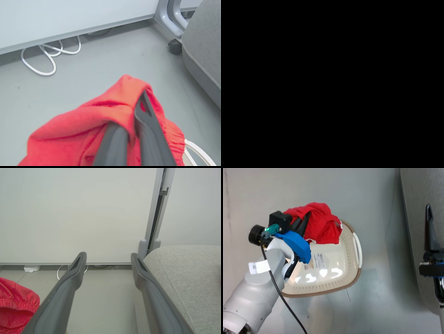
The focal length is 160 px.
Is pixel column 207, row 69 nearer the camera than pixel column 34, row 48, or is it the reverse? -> pixel column 207, row 69
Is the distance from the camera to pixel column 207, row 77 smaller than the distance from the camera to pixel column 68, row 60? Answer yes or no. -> yes
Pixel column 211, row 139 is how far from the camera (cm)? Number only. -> 44.0
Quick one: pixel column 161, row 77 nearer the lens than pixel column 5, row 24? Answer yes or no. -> no
